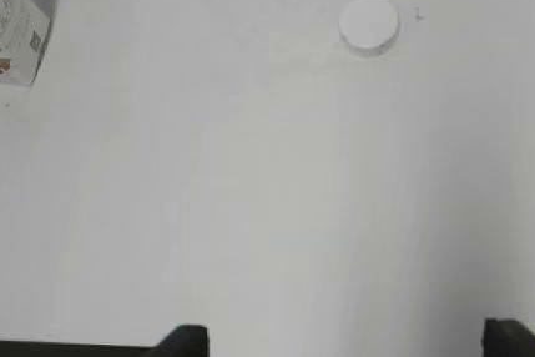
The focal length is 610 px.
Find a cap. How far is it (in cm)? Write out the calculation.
Pixel: (367, 25)
Opposite edges: (338, 26), (398, 26)
Apparent size = 398 - 338 = 60 px
Actual size ≈ 4.0 cm
Distance = focal length × actual size / apparent size = 610 × 4.0 / 60 = 40.7 cm
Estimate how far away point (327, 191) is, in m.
0.383
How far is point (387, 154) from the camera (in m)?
0.388
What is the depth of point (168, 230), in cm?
38.2
